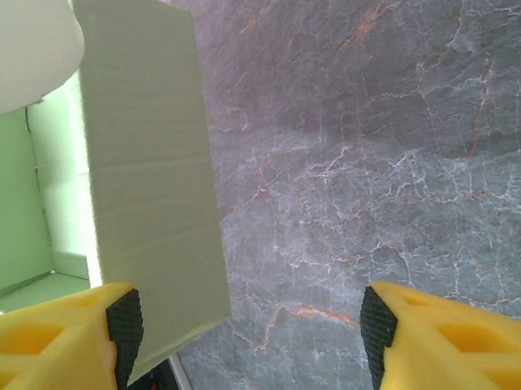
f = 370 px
wrist-cam gripper alignment to the paper box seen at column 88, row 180 - 0.042 m to the left and 0.025 m up
jaw tips to the paper box forward along the approach axis - 0.016 m
